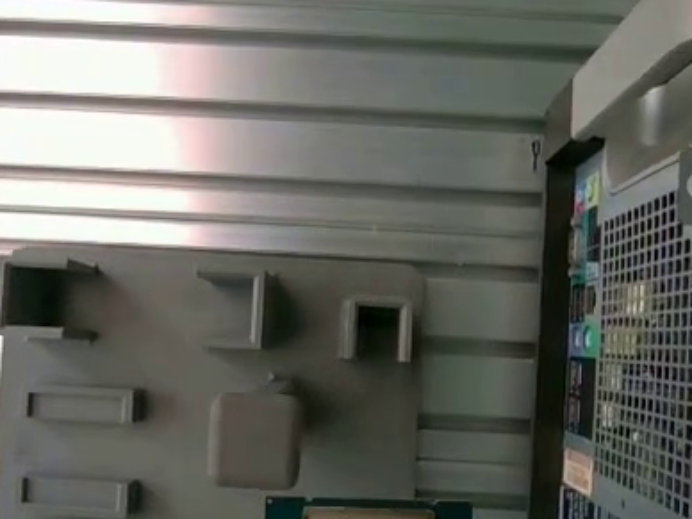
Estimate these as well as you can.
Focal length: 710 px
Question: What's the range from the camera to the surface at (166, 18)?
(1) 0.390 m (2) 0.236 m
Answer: 1

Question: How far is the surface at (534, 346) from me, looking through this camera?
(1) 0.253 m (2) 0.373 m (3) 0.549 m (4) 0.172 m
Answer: 2

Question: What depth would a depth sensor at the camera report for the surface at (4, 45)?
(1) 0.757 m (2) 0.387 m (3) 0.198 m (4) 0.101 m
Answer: 2

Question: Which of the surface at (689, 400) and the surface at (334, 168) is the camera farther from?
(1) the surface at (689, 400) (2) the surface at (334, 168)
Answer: 2

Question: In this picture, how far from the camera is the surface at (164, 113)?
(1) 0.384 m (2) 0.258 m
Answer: 1

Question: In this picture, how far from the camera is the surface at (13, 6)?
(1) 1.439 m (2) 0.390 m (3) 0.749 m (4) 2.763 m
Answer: 2

